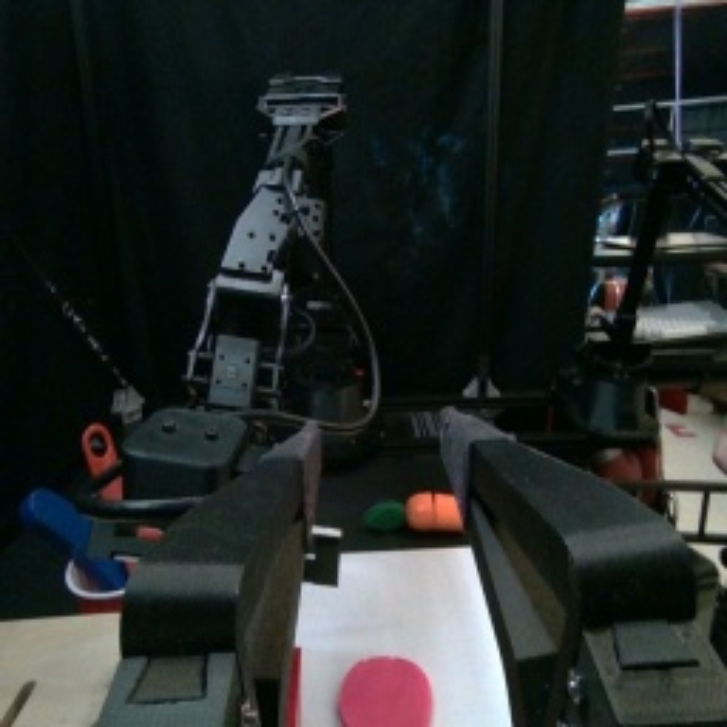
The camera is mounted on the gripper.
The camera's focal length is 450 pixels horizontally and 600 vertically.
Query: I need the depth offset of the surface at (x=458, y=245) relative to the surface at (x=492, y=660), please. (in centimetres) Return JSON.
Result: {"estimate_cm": 46.2}
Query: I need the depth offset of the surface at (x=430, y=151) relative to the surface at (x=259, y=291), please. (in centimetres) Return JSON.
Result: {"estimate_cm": 46.1}
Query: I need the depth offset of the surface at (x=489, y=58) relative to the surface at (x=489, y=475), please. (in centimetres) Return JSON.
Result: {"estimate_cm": 66.4}
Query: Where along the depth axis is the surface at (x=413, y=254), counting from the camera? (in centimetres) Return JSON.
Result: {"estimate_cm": 84.7}
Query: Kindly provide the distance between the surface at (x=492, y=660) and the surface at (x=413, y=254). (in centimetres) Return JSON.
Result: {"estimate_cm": 58.6}
